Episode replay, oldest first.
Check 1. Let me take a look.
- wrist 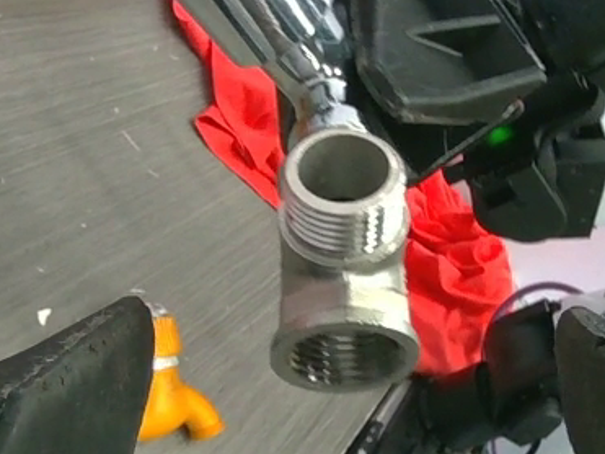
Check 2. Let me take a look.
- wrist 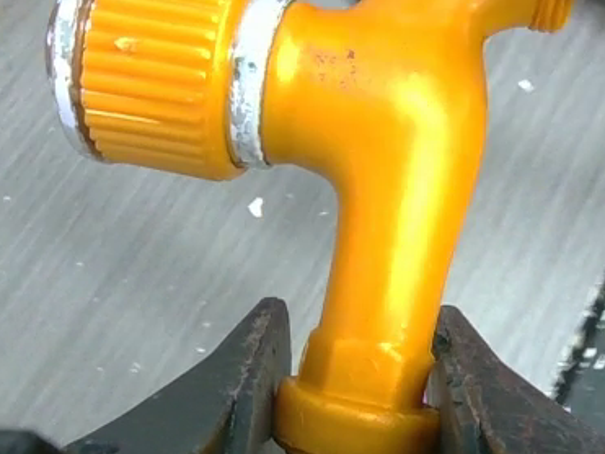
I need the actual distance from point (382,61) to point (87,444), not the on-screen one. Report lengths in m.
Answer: approx 0.067 m
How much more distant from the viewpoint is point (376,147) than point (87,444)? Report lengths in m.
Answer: It's 0.028 m deeper.
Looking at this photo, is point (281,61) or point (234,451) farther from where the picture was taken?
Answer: Point (281,61) lies farther out.
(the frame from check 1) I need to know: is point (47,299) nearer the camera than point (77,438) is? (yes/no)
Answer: No.
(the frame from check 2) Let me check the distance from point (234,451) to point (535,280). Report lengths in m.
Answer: Approximately 0.344 m.
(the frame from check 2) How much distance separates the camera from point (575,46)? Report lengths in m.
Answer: It's about 0.441 m away.
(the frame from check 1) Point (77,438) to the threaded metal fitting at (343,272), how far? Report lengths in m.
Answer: That's roughly 0.049 m.
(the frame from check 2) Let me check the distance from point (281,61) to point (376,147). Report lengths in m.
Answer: Estimated: 0.020 m.
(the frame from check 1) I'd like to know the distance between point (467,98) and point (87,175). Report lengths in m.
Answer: They're about 0.330 m apart.
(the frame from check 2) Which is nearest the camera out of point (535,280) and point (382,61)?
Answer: Point (382,61), by the look of it.
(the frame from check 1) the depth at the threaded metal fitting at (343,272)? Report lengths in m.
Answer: Approximately 0.116 m.
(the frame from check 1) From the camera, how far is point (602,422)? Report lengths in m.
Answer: Roughly 0.115 m.
